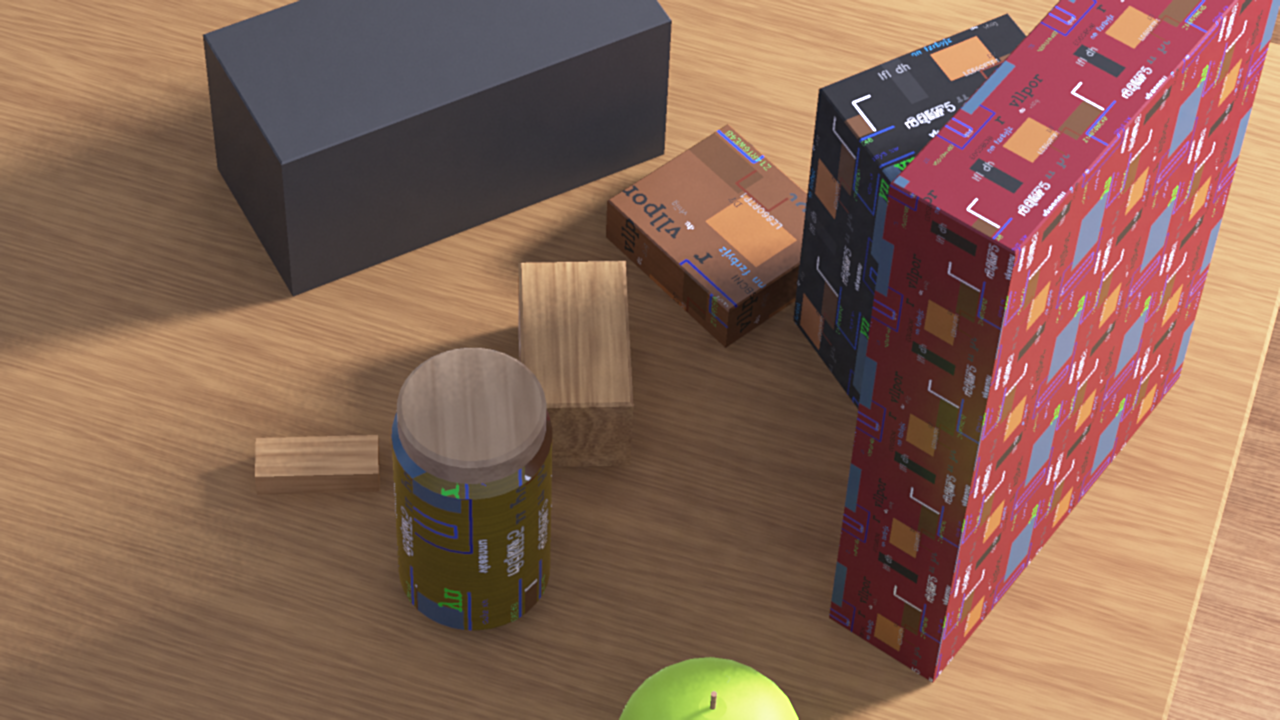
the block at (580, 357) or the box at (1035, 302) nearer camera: The box.
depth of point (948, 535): 130 cm.
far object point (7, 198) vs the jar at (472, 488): Point (7, 198).
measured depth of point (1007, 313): 118 cm.
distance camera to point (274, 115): 144 cm.
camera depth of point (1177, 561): 142 cm.
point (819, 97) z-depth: 137 cm.
